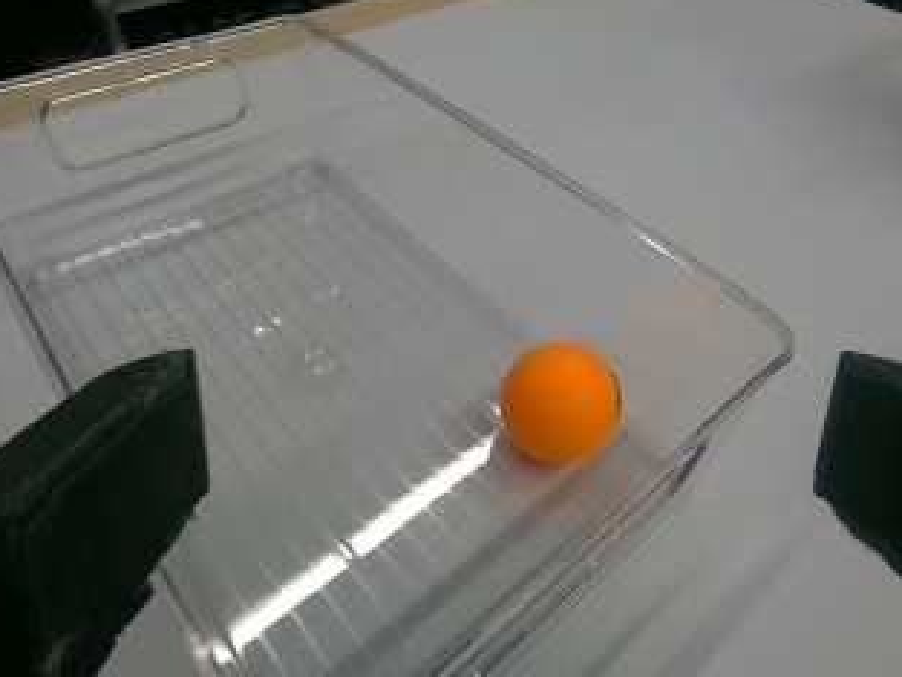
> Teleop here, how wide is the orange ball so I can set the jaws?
3.7 cm.
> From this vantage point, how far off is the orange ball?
20.0 cm.
